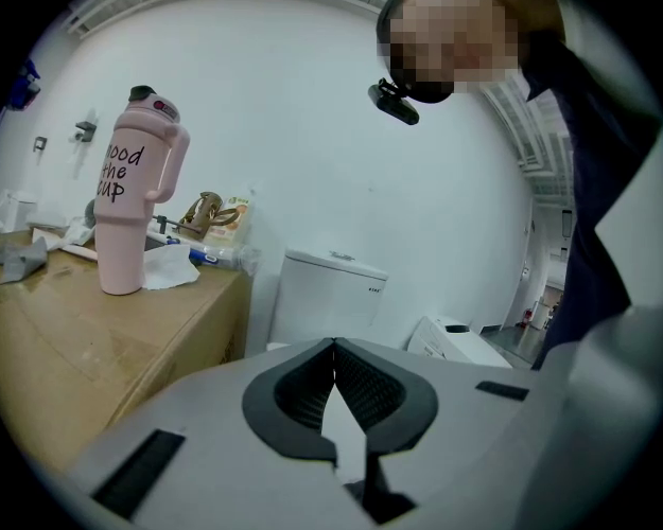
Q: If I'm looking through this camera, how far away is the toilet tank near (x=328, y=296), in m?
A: 0.492
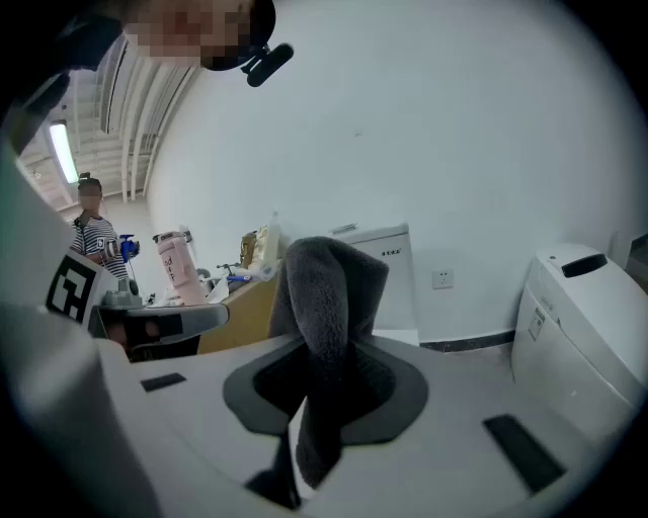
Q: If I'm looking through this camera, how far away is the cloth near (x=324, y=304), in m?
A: 0.090
